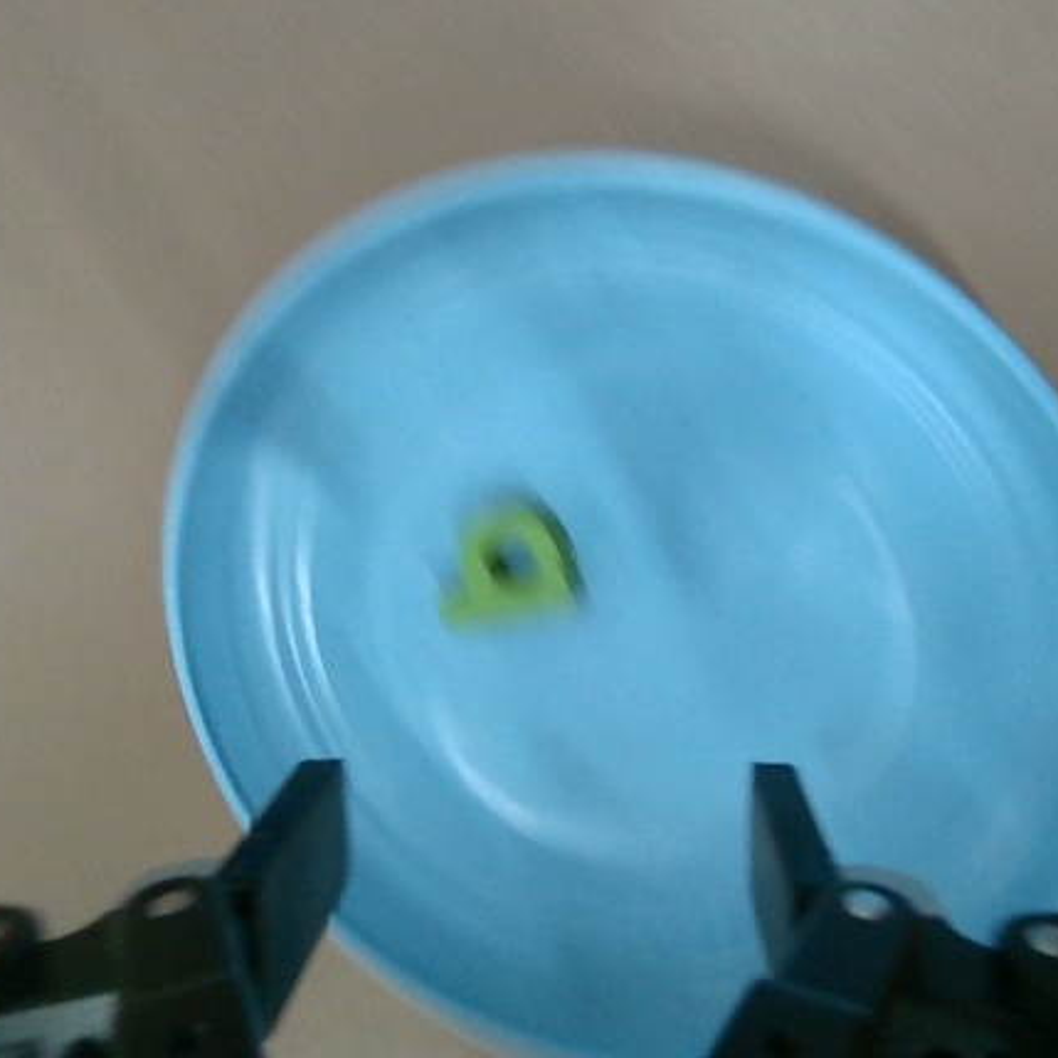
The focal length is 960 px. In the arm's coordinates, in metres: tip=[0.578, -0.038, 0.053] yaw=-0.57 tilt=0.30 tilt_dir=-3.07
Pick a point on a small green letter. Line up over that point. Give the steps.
Small green letter: pixel (511, 568)
Spot straight below the gripper: (614, 696)
Offset right in the image ~ -0.022 m
Offset up in the image ~ 0.030 m
Image right, in the arm's axes = (cos(yaw), sin(yaw)) = (cos(-0.57), sin(-0.57)) = (0.842, -0.540)
Image up, in the arm's axes = (-sin(yaw), cos(yaw)) = (0.540, 0.842)
Move = offset right * image right + offset up * image up = -0.022 * (0.842, -0.540) + 0.030 * (0.540, 0.842) = (-0.002, 0.037) m
Goal = tip + move = (0.578, -0.038) + (-0.002, 0.037) = (0.576, -0.001) m
Length of the move = sqrt((-0.002)**2 + 0.037**2) = 0.037 m
Already lined up (within 0.02 m)? 0.037 >= 0.02, so no
